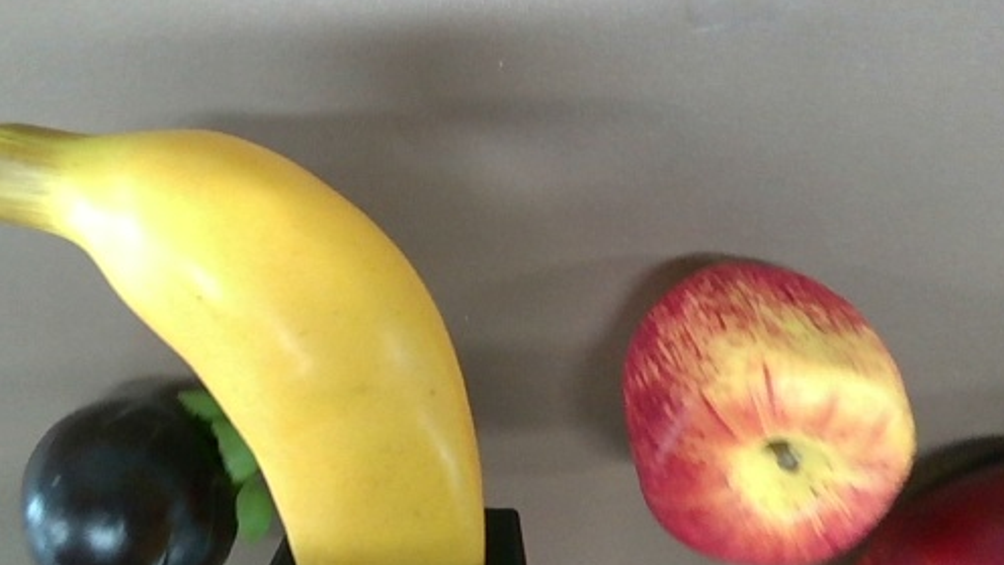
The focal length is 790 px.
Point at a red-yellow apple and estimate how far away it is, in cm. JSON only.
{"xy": [766, 401], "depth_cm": 17.6}
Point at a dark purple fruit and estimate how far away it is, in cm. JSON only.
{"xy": [128, 489], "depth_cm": 20.4}
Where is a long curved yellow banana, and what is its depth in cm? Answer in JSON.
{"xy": [262, 276], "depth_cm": 11.1}
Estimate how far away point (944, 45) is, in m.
0.208
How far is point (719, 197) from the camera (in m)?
0.224
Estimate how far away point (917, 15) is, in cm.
20.6
